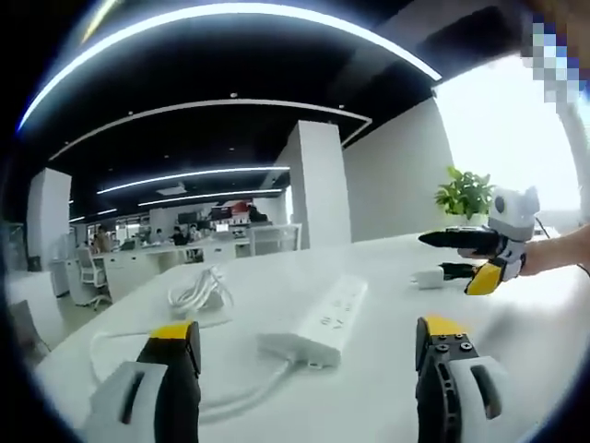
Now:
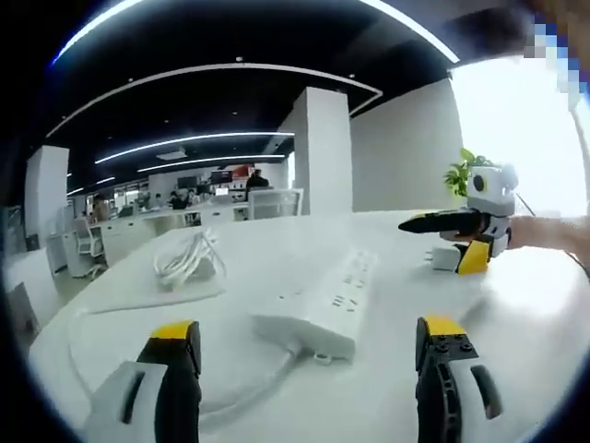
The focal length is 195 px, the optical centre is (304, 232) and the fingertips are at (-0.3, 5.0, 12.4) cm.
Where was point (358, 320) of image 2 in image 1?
[343, 334]
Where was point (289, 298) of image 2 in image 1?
[286, 319]
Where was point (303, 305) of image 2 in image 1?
[299, 324]
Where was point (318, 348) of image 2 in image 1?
[311, 358]
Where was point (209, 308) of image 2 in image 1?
[219, 333]
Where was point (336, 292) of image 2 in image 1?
[325, 313]
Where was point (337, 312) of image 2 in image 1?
[327, 329]
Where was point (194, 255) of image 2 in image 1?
[203, 289]
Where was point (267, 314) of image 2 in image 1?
[268, 332]
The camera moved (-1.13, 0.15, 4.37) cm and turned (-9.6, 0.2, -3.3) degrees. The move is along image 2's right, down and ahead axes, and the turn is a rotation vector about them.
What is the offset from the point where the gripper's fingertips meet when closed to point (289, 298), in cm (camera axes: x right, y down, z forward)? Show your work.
Same point in image 1: (286, 319)
Lens distortion: too large to triangulate
Estimated depth ≈ 17.0 cm
Right of the camera ≈ -1.4 cm
Down from the camera ≈ 6.0 cm
Offset = (right, down, depth) − fingertips = (-1.4, 6.0, 17.0) − (-0.3, 5.0, 12.4) = (-1.1, 1.0, 4.6) cm
Would closing now pinch that exact spot? no
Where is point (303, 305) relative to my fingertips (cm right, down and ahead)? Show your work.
Same point in image 1: (299, 324)
Lens distortion: too large to triangulate
Estimated depth ≈ 15.4 cm
Right of the camera ≈ -0.1 cm
Down from the camera ≈ 6.0 cm
Offset = (right, down, depth) − fingertips = (-0.1, 6.0, 15.4) − (-0.3, 5.0, 12.4) = (0.2, 1.0, 3.0) cm
Would closing now pinch that exact spot? no
